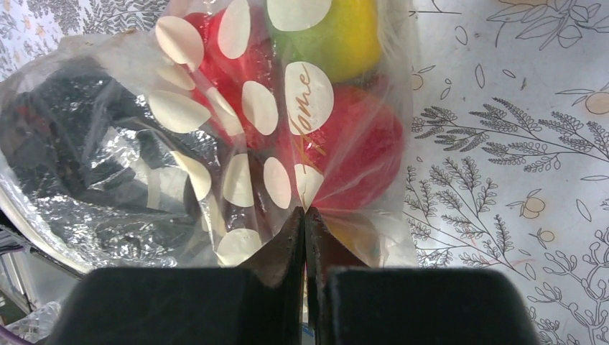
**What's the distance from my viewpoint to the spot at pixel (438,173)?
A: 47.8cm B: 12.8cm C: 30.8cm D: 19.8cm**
D

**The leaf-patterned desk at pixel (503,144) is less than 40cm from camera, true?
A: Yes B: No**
A

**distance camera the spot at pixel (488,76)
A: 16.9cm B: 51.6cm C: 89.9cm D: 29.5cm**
A

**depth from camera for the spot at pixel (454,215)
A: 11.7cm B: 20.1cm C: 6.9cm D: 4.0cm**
B

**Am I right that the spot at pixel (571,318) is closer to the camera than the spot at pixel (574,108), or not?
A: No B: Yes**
A

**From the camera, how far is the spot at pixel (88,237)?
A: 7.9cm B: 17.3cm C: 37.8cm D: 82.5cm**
B

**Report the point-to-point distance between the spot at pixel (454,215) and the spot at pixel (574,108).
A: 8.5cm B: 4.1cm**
A

